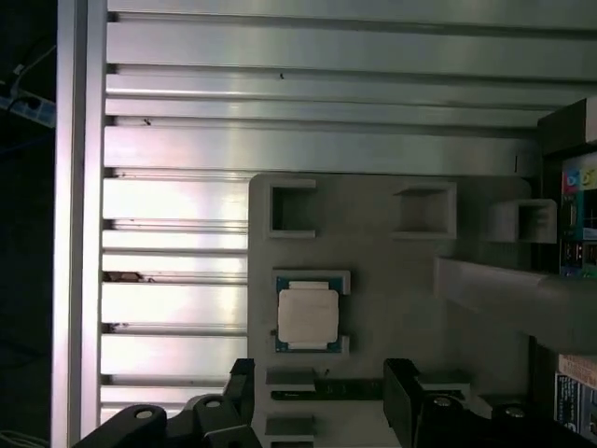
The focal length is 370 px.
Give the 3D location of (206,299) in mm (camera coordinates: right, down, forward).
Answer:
(-68, 53, 279)

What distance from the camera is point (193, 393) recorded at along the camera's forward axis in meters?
0.280

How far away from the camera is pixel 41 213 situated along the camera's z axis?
1.041 metres

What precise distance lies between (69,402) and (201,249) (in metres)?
0.151

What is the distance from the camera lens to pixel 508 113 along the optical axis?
28.4cm

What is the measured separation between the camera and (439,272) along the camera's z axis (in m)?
0.272

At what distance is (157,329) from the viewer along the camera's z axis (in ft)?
0.917

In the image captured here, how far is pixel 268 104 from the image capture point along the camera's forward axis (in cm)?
27.9

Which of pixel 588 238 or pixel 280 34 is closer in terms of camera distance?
pixel 588 238

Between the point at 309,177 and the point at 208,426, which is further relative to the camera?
the point at 309,177

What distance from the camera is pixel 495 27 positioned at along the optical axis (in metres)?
0.283

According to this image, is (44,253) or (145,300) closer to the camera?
(145,300)

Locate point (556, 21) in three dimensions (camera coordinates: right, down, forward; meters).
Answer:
(0.201, -0.161, 0.283)

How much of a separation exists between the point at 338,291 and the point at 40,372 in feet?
3.842

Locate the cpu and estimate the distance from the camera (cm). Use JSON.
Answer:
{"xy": [308, 316], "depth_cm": 26.0}

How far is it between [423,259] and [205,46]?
230 millimetres

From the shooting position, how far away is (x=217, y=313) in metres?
0.279

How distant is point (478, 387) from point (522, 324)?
0.140 meters
